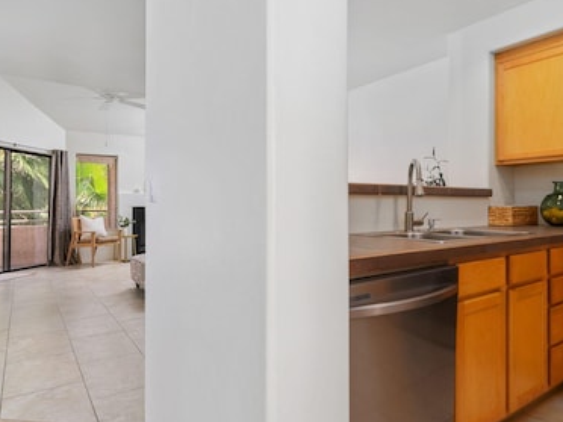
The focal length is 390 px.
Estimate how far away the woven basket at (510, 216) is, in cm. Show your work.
Endpoints: (487, 216), (538, 216)
True size: about 36.1 cm
Apparent size = 538 - 487 = 51 px
Distance = focal length * true size / apparent size = 390 * 36.1 / 51 = 276.1 cm
